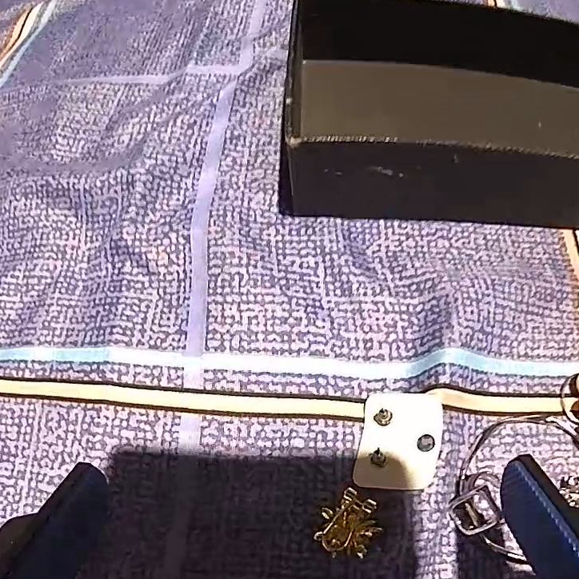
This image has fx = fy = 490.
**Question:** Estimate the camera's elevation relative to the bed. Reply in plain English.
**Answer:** The camera is at 5.8 in.

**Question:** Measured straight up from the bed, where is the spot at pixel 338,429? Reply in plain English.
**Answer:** It's 0.0 in up.

